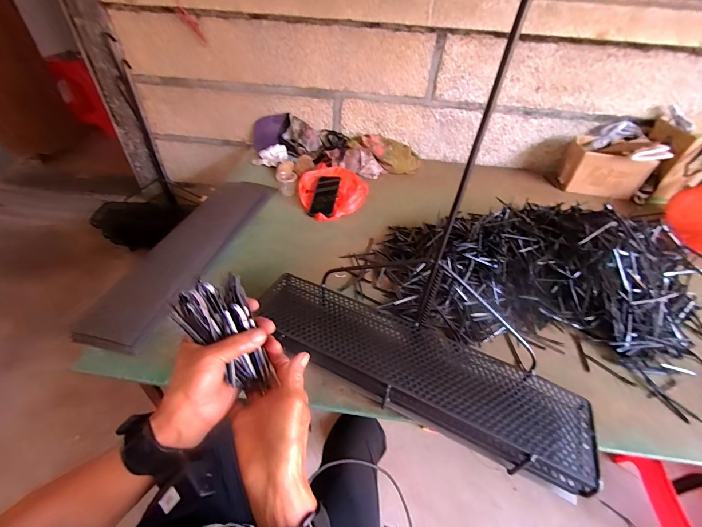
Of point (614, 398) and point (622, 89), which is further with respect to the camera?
point (622, 89)

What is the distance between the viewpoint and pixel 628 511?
92.1cm

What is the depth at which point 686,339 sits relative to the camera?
69.0 cm

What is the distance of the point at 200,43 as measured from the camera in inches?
42.41

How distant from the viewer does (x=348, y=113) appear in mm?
1217

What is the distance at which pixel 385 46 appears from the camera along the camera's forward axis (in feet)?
3.560

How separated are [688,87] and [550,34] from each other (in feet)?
1.635

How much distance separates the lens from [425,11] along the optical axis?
3.171ft

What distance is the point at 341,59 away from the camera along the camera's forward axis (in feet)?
3.656

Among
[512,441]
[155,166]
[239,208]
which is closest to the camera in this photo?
[512,441]

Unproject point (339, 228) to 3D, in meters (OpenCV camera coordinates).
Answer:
(-0.034, -0.102, 0.945)

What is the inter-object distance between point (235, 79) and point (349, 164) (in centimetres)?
52.7

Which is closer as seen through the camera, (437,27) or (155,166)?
(437,27)

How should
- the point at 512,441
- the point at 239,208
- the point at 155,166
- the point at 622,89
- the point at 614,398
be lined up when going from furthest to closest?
the point at 155,166 > the point at 622,89 > the point at 239,208 > the point at 614,398 > the point at 512,441

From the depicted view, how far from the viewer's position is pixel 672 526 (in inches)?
32.74

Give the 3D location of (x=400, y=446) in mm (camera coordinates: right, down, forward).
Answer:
(157, 579, 1032)

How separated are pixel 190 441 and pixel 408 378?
34.4 cm

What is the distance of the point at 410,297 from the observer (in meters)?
0.749

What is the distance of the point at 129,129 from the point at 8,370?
960 millimetres

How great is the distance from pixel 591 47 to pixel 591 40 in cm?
5.0

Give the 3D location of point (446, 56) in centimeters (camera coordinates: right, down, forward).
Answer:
(31.8, -68.6, 108.0)

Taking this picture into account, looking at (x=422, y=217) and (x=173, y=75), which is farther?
(x=173, y=75)

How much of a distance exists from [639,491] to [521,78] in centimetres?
130.0
